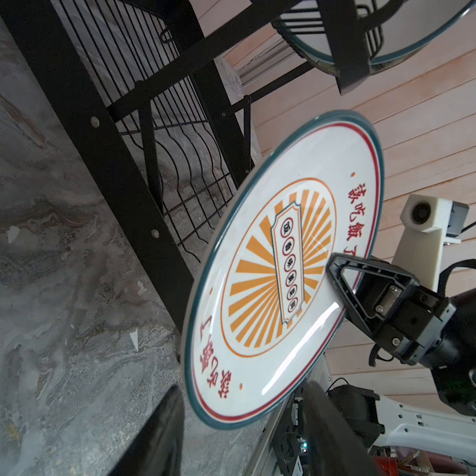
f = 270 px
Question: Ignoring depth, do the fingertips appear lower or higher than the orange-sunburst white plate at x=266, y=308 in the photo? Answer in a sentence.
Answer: In the photo, the fingertips appear lower than the orange-sunburst white plate at x=266, y=308.

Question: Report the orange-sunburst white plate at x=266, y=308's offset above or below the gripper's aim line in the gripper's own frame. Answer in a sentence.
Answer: Go 3.1 centimeters down.

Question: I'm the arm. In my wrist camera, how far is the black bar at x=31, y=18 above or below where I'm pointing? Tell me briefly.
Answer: 13.9 centimeters up in the tool frame.

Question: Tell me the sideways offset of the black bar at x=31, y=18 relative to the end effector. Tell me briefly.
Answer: Estimate: 15.3 centimeters left.

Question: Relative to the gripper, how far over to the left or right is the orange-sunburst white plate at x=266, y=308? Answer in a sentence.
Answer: It comes to 1.7 centimeters right.

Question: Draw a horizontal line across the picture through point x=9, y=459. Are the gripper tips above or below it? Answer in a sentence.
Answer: In the picture, the gripper tips are above point x=9, y=459.

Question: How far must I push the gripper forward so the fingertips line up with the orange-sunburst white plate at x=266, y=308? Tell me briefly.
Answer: 8.5 centimeters ahead.

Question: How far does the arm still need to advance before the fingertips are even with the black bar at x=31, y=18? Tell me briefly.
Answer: Still 18.5 centimeters.

